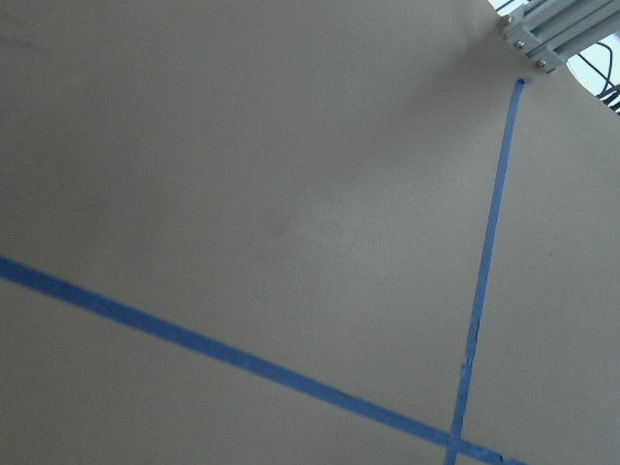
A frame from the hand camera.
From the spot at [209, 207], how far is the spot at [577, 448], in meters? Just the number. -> 0.357
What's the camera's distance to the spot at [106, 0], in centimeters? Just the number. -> 32.1
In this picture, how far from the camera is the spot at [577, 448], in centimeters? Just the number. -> 42.2
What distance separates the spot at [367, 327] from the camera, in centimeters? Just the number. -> 35.4
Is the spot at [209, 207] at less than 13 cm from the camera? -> no
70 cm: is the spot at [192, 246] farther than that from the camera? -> no
